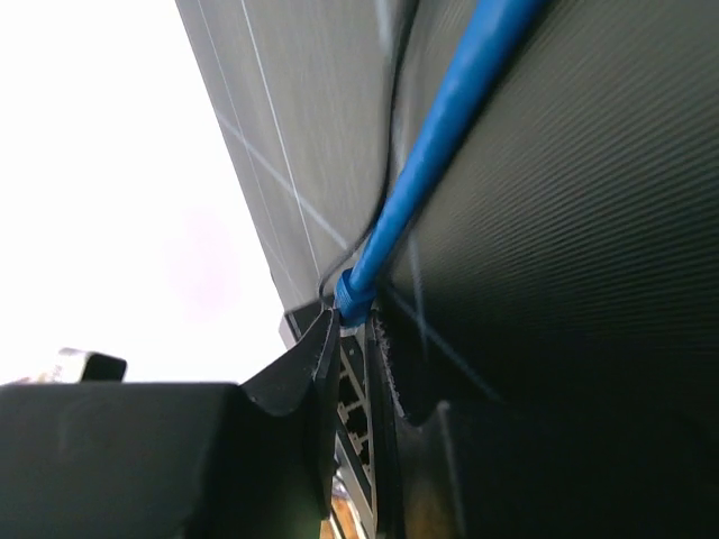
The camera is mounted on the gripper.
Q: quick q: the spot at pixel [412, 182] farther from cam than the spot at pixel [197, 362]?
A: no
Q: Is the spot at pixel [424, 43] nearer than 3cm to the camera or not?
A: no
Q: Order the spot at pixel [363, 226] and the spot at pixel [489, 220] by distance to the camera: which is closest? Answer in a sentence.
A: Between the spot at pixel [363, 226] and the spot at pixel [489, 220], the one closer to the camera is the spot at pixel [489, 220].
